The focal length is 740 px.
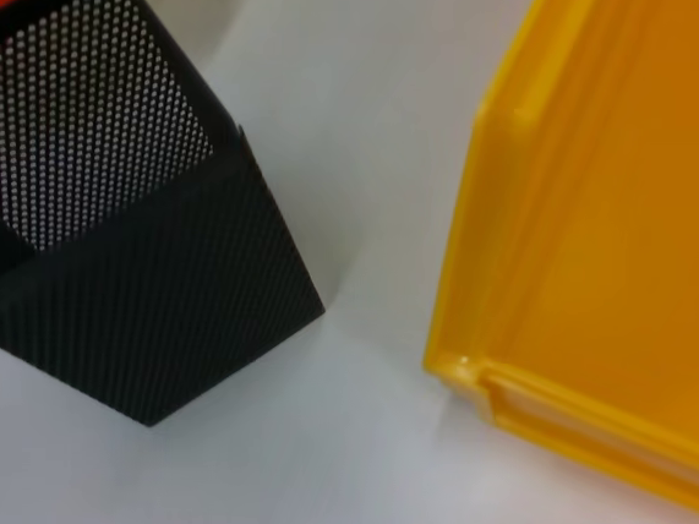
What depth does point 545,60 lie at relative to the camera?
0.146m

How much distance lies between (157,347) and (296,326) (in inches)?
2.14

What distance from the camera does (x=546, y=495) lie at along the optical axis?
0.724 feet

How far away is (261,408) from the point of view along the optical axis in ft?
0.800

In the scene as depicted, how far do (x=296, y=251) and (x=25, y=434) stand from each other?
4.76 inches

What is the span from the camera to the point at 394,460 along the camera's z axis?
23.1cm

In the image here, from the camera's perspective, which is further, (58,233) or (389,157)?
(389,157)

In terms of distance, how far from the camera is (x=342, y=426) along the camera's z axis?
238mm

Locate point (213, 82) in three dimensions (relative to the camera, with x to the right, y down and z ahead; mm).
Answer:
(-55, -73, 304)

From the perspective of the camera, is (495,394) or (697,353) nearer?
(495,394)

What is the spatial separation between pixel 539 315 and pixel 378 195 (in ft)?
0.236

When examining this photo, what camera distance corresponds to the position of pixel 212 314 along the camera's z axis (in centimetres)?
20.7

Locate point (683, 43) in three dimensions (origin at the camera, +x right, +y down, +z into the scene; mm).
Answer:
(124, -81, 279)

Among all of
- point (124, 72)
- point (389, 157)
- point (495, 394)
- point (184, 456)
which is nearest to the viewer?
point (495, 394)

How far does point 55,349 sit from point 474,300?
10.0 cm

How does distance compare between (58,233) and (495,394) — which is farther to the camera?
(58,233)

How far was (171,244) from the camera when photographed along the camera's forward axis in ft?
0.557

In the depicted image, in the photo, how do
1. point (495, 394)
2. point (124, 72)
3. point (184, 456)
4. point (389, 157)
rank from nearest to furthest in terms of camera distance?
point (495, 394), point (124, 72), point (184, 456), point (389, 157)

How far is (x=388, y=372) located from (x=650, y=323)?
8.4 centimetres

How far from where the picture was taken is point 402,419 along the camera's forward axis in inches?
9.29

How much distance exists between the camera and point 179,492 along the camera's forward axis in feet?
0.775

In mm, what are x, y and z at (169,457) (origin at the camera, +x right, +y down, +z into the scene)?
(-58, 64, 241)

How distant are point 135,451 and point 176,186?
0.121 m
